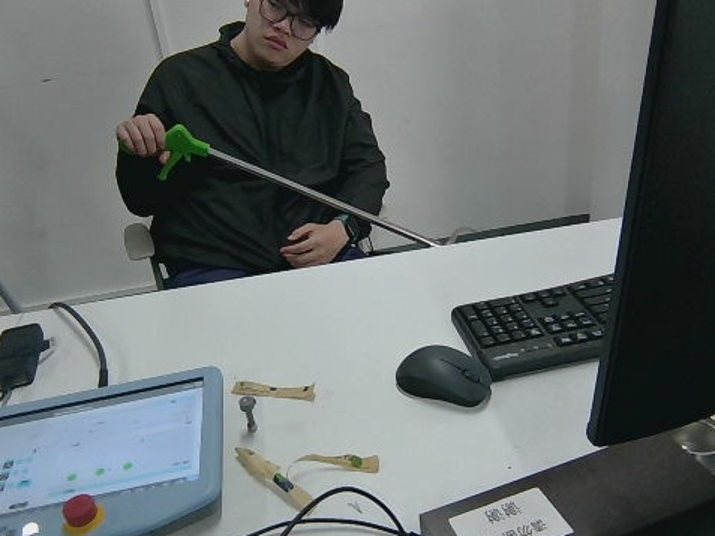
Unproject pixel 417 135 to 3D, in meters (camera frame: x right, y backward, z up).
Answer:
(0.195, -2.283, 0.433)

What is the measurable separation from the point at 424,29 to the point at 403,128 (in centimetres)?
30.7

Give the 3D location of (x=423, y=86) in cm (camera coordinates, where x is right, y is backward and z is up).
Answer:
(20.7, -220.8, 57.4)

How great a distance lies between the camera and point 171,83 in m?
1.47

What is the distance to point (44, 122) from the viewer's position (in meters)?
2.09

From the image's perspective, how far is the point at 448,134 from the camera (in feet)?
7.54

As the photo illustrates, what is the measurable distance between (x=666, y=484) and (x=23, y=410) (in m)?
0.67

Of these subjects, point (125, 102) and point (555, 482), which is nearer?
point (555, 482)

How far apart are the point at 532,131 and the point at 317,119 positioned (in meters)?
1.03

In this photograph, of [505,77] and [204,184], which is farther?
[505,77]

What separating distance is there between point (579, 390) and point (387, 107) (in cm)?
161.2

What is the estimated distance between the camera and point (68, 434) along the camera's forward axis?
0.73 meters

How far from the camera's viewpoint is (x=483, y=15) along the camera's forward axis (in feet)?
7.01

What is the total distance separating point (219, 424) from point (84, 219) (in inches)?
68.04

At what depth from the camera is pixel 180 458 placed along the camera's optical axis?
0.68 meters

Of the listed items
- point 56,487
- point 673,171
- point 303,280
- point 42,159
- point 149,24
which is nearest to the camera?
point 673,171

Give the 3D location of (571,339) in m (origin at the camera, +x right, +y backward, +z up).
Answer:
(0.246, -0.803, -0.082)

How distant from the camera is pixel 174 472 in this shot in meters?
0.67

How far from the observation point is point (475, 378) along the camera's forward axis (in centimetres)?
75.5

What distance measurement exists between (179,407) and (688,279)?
533 mm

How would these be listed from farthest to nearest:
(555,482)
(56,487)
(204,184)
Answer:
(204,184) → (56,487) → (555,482)

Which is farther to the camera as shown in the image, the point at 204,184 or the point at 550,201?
the point at 550,201

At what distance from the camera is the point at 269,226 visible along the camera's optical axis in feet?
4.84
